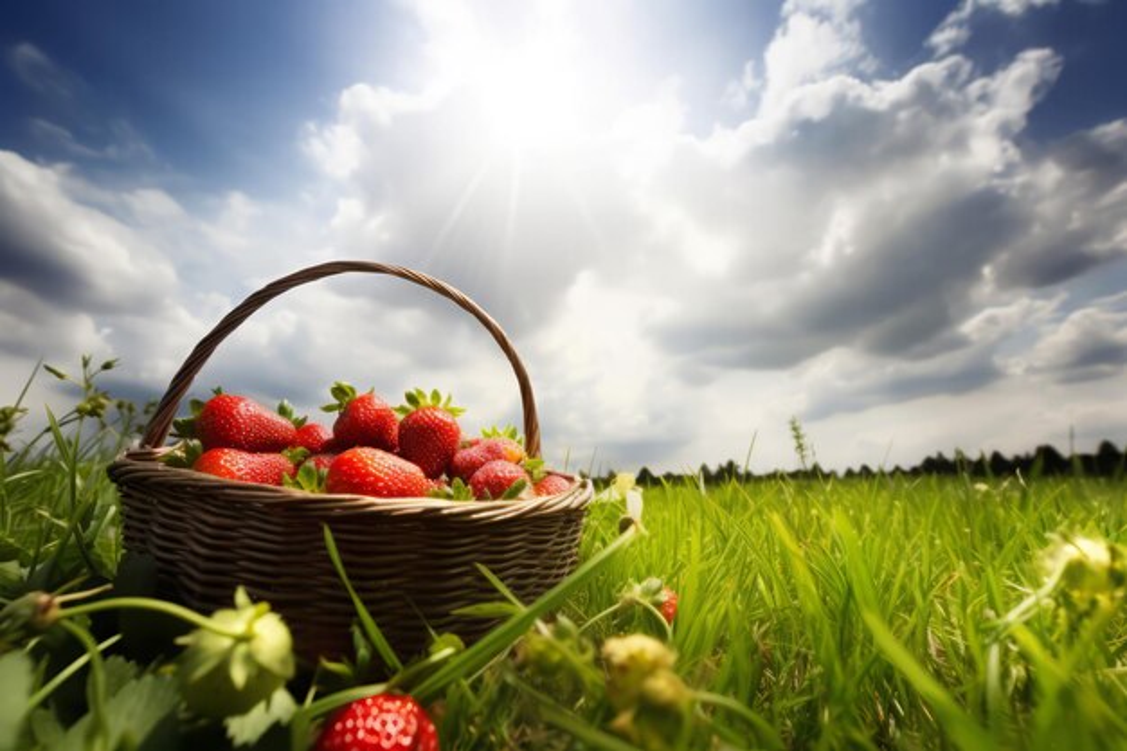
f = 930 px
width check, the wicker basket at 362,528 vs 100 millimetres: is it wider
yep

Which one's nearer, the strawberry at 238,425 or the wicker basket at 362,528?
the wicker basket

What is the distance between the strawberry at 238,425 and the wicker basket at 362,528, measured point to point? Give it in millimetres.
151 millimetres

